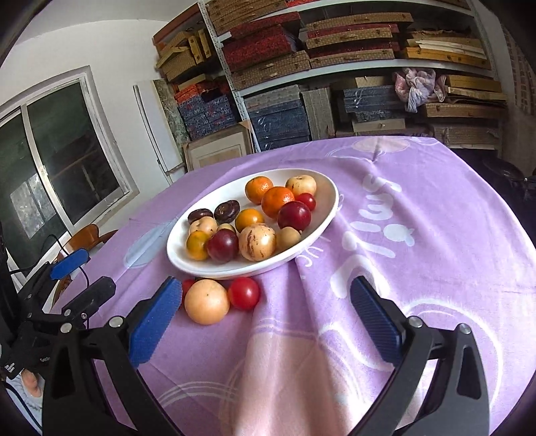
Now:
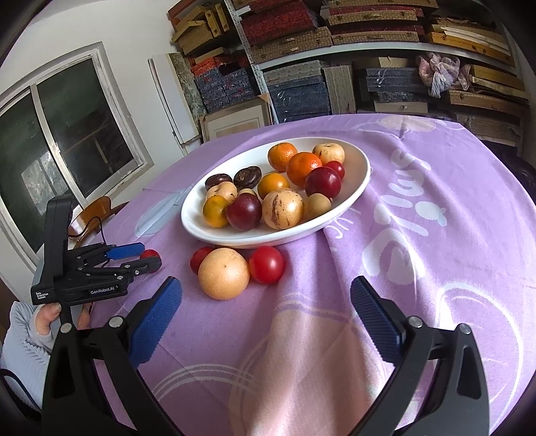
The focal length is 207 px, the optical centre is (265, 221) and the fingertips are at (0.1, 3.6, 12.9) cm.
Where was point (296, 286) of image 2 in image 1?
[270, 312]
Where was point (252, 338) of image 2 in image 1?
[234, 357]
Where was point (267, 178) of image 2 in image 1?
[243, 213]
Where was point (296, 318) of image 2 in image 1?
[271, 339]
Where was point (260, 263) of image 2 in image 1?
[238, 292]
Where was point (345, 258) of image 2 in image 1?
[313, 283]
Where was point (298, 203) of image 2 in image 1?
[271, 236]
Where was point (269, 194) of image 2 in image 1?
[245, 229]
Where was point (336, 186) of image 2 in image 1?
[306, 219]
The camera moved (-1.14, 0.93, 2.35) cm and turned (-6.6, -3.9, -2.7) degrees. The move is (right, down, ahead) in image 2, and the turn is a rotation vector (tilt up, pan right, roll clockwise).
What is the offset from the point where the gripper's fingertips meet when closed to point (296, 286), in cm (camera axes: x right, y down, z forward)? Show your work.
In image 1: (270, 312)
Lens distortion: too large to triangulate
Estimated depth ≈ 15.2 cm
Right of the camera ≈ 2.4 cm
Down from the camera ≈ 5.1 cm
From the fingertips = (right, down, depth) - fingertips = (2.4, 5.1, 15.2) - (0.1, 3.6, 12.9) = (2.3, 1.5, 2.3) cm
If I closed now, would that point be between the fingertips? no
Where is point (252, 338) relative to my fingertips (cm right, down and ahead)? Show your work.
In image 1: (234, 357)
Lens distortion: too large to triangulate
Estimated depth ≈ 14.1 cm
Right of the camera ≈ -1.0 cm
Down from the camera ≈ 9.1 cm
From the fingertips = (right, down, depth) - fingertips = (-1.0, 9.1, 14.1) - (0.1, 3.6, 12.9) = (-1.1, 5.5, 1.2) cm
If I closed now, would that point be between the fingertips? no
